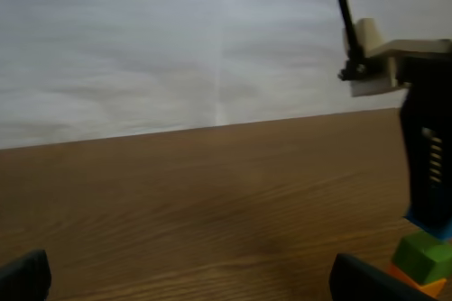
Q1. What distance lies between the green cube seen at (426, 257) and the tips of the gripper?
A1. That's about 228 mm.

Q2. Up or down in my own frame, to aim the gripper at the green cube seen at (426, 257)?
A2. Go down.

